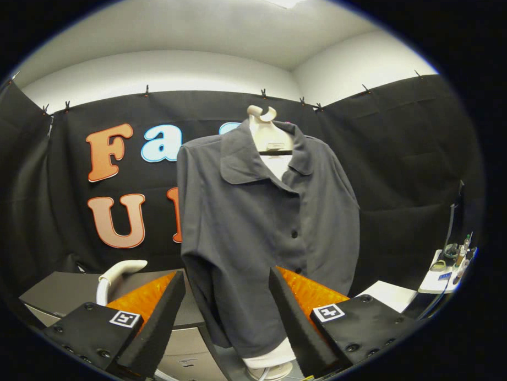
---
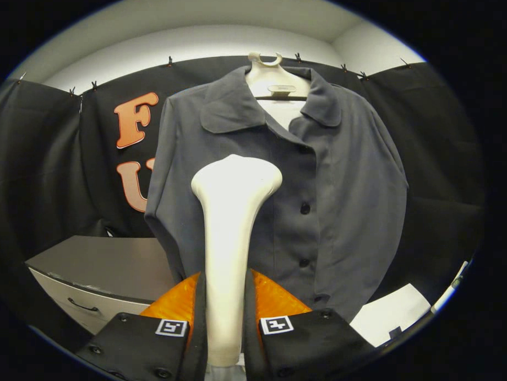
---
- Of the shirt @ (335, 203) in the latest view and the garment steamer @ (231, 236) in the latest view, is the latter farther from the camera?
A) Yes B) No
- B
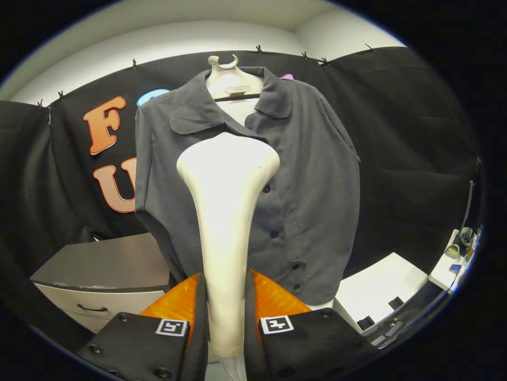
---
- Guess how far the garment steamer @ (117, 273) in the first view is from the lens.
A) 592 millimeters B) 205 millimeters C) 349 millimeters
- C
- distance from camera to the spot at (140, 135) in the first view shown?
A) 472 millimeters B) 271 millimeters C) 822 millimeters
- C
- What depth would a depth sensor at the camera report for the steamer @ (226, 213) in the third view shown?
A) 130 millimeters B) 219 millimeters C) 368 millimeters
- A
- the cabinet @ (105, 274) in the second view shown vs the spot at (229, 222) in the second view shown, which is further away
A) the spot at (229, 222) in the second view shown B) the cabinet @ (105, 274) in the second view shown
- B
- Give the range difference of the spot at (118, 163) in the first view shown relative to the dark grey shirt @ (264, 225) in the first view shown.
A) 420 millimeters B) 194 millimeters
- A
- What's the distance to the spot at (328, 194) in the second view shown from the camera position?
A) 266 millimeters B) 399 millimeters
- A
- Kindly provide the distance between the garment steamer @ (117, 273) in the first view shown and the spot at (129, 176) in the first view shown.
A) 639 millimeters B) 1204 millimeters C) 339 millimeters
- A
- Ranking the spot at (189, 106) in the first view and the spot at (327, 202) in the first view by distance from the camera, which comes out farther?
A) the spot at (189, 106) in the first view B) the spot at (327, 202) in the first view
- A
